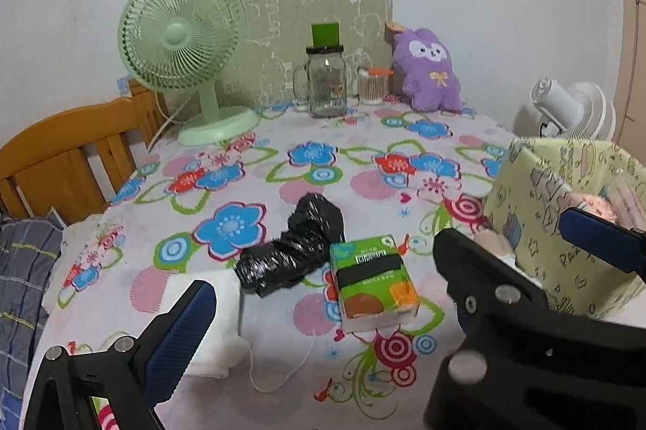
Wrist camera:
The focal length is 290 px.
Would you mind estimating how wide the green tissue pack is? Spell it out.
Five centimetres.
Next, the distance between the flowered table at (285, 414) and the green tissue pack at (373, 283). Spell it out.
Eleven centimetres.
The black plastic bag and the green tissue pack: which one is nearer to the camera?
The green tissue pack.
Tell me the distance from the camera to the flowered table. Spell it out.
Fourteen centimetres.
